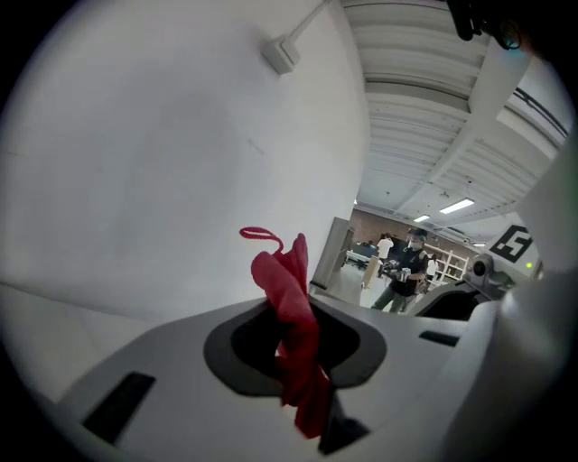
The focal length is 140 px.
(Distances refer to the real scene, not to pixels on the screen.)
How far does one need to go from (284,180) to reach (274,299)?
0.37 m

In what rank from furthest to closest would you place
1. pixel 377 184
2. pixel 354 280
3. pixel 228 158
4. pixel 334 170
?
pixel 377 184, pixel 354 280, pixel 334 170, pixel 228 158

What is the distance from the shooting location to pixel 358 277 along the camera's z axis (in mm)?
1601

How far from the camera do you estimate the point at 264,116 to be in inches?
10.15

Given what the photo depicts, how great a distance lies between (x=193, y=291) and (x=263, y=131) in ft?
1.31

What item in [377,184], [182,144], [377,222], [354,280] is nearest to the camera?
[182,144]

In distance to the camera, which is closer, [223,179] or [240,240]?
[223,179]

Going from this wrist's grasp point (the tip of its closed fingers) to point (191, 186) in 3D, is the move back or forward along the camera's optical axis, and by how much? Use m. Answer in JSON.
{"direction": "forward", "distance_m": 0.089}

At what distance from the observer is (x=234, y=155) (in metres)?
0.24

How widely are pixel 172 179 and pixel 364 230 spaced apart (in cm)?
582.2

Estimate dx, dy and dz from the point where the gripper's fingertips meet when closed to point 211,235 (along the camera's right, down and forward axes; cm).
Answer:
(-17.1, -4.4, 15.2)

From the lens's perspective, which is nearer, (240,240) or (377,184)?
(240,240)

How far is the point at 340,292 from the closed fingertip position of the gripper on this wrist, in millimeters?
1151

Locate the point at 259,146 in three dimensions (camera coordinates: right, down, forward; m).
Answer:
(-0.070, -0.198, 0.283)

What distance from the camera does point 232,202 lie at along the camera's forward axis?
280 millimetres

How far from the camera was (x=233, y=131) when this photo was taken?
22.0 cm

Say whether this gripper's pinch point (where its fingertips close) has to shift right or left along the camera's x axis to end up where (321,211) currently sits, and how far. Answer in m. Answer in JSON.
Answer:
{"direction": "right", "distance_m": 0.168}

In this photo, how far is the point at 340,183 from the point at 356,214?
4.95 m

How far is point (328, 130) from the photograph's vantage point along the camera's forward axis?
521 millimetres

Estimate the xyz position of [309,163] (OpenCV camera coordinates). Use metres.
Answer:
(0.074, -0.257, 0.482)

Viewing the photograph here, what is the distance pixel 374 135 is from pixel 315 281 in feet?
7.24

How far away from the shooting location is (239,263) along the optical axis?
355mm

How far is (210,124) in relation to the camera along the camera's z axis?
0.596ft

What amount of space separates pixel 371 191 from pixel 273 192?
14.335 ft

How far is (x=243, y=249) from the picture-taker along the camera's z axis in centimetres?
35.2

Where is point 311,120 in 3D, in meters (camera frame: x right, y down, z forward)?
(0.075, -0.392, 0.400)

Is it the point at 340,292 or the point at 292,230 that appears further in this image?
the point at 340,292
